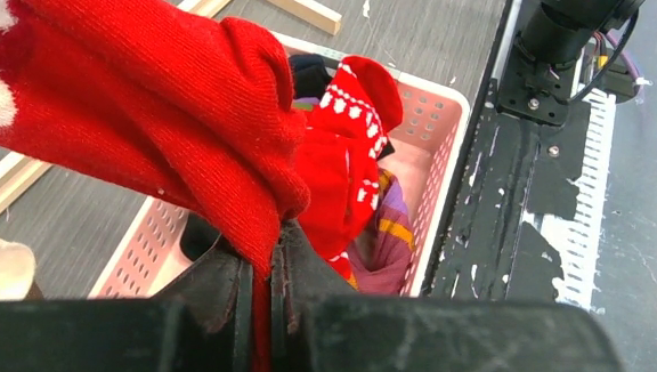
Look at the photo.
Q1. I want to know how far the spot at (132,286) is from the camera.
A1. About 37.9 cm.

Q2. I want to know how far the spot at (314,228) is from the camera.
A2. About 37.6 cm.

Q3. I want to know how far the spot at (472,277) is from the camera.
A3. About 45.0 cm.

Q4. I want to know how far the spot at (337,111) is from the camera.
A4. About 41.1 cm.

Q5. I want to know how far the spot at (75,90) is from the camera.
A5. About 8.9 cm.

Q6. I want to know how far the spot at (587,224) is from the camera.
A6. About 48.5 cm.

